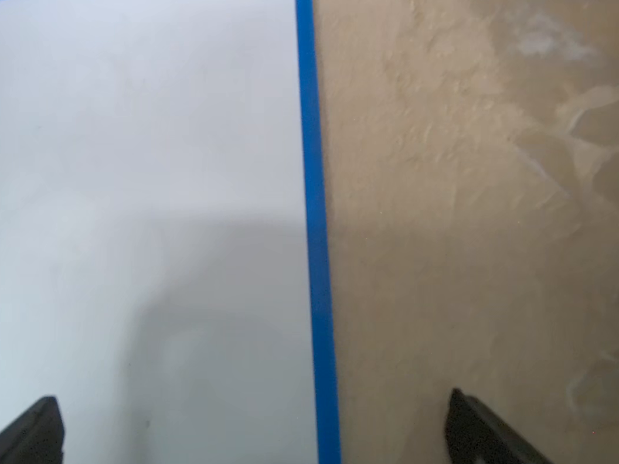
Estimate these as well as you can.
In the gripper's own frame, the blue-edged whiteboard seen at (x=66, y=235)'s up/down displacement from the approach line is 1.5 cm up.
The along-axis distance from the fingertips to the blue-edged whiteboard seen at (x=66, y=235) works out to 5.8 cm.
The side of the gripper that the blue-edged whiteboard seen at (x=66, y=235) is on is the left.
